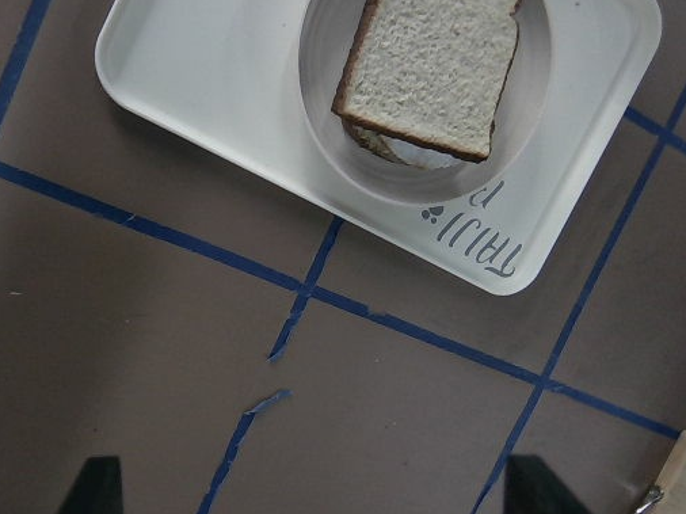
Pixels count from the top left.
### The gripper should point straight at the bread at (431, 54). How far must it move in each in-plane direction? (in centimeters) Just the number. Count left and down as positive.
(-9.9, -15.3)

### find the forward offset of the bread at (431, 54) from the fingertips along the tool axis
(in centimeters) Just the number.
27.0

